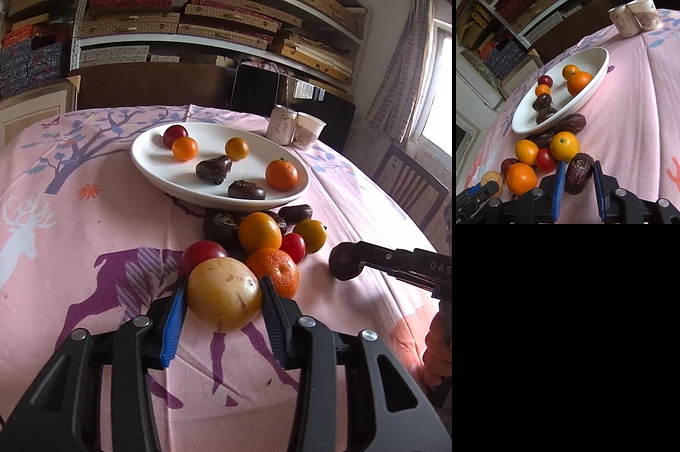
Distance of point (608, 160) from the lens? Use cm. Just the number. 13.6
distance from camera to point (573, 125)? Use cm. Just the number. 17.9
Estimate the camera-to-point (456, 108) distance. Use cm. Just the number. 111.2
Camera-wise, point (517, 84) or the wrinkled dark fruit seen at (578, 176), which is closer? wrinkled dark fruit seen at (578, 176)
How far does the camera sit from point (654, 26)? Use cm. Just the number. 26.0
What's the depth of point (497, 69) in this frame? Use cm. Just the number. 152.0
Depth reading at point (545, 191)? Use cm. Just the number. 7.8
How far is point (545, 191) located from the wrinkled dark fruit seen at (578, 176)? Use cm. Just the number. 4.5
